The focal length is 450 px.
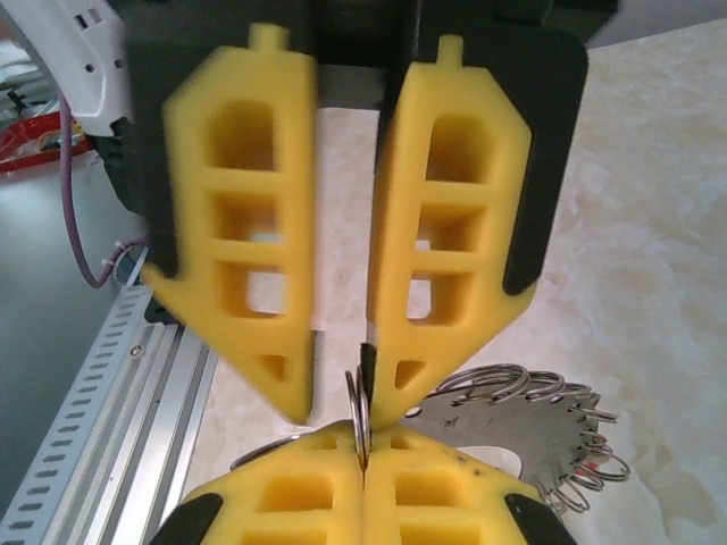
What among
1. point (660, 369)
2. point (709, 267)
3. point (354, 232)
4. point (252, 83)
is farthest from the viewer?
point (354, 232)

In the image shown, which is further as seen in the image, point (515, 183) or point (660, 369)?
point (660, 369)

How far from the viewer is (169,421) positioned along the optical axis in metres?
0.319

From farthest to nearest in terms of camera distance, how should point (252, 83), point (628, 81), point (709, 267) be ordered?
point (628, 81)
point (709, 267)
point (252, 83)

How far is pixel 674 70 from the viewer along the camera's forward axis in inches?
18.85

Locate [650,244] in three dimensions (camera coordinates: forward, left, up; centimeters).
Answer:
(32.8, -21.2, 2.4)

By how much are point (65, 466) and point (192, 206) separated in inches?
13.37

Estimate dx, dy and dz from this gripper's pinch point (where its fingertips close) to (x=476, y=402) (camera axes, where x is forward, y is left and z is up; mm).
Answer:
(58, -38, -7)

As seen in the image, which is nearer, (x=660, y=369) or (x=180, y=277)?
(x=180, y=277)

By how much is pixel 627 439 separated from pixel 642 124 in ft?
1.069

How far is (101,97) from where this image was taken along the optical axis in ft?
1.017

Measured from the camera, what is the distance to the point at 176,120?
0.207 ft

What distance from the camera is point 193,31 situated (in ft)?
0.200

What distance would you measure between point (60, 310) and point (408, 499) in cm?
48.1

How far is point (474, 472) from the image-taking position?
0.069 m

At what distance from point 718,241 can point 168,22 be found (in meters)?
0.378

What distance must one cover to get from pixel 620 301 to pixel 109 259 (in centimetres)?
46.6

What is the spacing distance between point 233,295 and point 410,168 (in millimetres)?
36

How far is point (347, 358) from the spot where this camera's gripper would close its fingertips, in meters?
0.228

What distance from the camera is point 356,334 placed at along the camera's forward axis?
0.333m

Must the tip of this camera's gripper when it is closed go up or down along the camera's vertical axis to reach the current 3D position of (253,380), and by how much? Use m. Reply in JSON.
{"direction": "up", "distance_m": 0.017}

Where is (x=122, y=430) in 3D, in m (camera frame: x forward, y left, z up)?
(0.322, 0.176, -0.112)

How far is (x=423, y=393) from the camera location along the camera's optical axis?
3.17 inches

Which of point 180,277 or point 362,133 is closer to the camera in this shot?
point 180,277

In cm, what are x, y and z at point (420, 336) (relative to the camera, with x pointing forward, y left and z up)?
(7.6, -1.0, -1.0)

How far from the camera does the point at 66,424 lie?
0.338 meters

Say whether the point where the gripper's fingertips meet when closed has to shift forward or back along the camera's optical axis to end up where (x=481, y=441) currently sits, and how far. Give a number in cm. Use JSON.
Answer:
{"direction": "forward", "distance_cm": 6.8}
